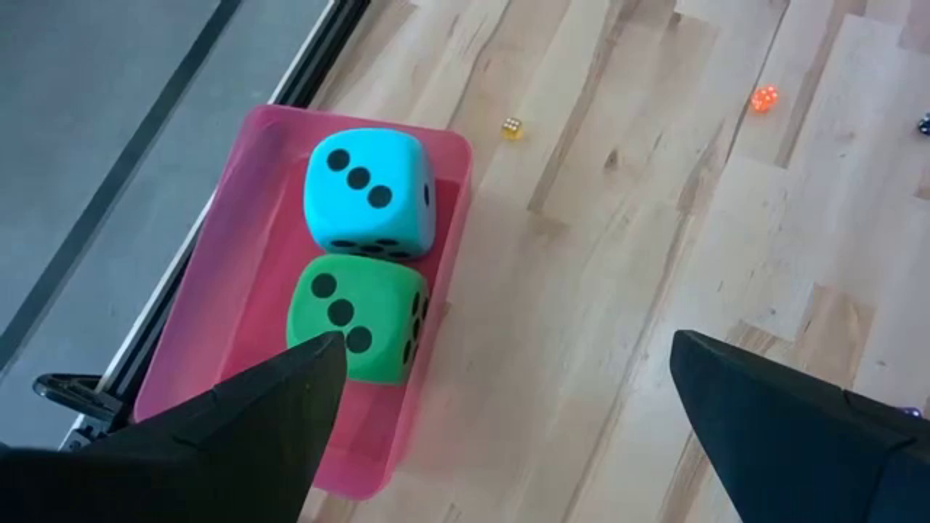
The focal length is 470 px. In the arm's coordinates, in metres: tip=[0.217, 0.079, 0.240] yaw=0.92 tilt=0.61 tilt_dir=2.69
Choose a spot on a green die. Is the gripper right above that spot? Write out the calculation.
Green die: pixel (361, 314)
Where the gripper would land: (530, 375)
Offset right in the picture ≈ -0.104 m
Offset up in the picture ≈ 0.036 m
Picture right, in the arm's axes = (cos(yaw), sin(yaw)) = (cos(0.92), sin(0.92)) = (0.606, 0.796)
Picture up, in the arm's axes = (-sin(yaw), cos(yaw)) = (-0.796, 0.606)
Move = offset right * picture right + offset up * picture up = -0.104 * (0.606, 0.796) + 0.036 * (-0.796, 0.606) = (-0.092, -0.061) m
Target = tip + move = (0.217, 0.079) + (-0.092, -0.061) = (0.125, 0.018) m
Distance to move = sqrt((-0.092)^2 + (-0.061)^2) = 0.110 m
Lined up (within 0.02 m)? 0.110 >= 0.02, so no
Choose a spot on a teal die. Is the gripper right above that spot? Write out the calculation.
Teal die: pixel (366, 191)
Where the gripper would land: (530, 375)
Offset right in the picture ≈ -0.104 m
Offset up in the picture ≈ 0.120 m
Picture right, in the arm's axes = (cos(yaw), sin(yaw)) = (cos(0.92), sin(0.92)) = (0.606, 0.796)
Picture up, in the arm's axes = (-sin(yaw), cos(yaw)) = (-0.796, 0.606)
Move = offset right * picture right + offset up * picture up = -0.104 * (0.606, 0.796) + 0.120 * (-0.796, 0.606) = (-0.159, -0.010) m
Target = tip + move = (0.217, 0.079) + (-0.159, -0.010) = (0.058, 0.069) m
Distance to move = sqrt((-0.159)^2 + (-0.010)^2) = 0.159 m
Lined up (within 0.02 m)? 0.159 >= 0.02, so no
